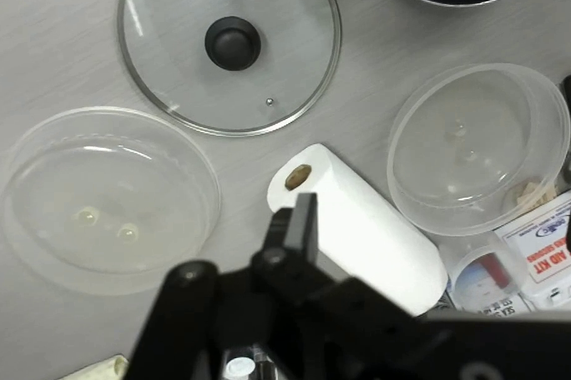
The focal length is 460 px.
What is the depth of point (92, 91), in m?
0.53
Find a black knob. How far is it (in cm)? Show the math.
Location: (230, 37)
Edge pixels: (205, 43), (261, 43)
Span in pixels = 261 - 205 = 56 px
Physical span ≈ 5.8 cm
Depth = focal length × physical span / span in pixels = 460 × 5.8 / 56 = 47.6 cm
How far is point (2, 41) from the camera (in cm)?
48.4
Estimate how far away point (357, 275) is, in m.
0.61
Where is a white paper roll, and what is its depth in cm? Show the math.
Location: (375, 245)
Edge pixels: (283, 166), (439, 297)
Span in pixels = √((439 - 283)² + (297 - 166)²) = 204 px
Physical span ≈ 27.8 cm
Depth = focal length × physical span / span in pixels = 460 × 27.8 / 204 = 62.7 cm
